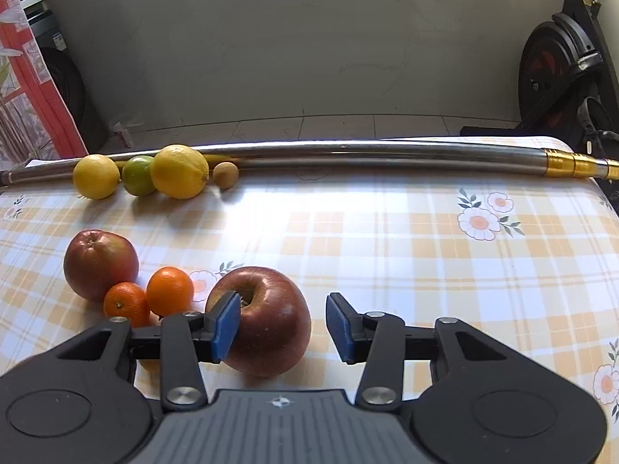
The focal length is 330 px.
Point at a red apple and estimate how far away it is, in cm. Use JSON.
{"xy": [270, 320], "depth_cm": 14.6}
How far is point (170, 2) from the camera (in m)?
1.106
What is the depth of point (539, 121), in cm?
81.1
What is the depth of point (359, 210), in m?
0.286
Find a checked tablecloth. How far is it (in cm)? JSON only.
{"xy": [417, 258], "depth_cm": 23.9}
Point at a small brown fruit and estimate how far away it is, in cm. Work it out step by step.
Position in the image: (224, 175)
Endpoints: (215, 185), (235, 165)
Apparent size = sqrt((235 - 215)**2 + (185 - 165)**2) = 28 px
Real size ~ 2.8 cm
Depth = focal length * real size / apparent size = 330 * 2.8 / 28 = 33.0 cm
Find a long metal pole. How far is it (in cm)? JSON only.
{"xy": [372, 151], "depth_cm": 31.4}
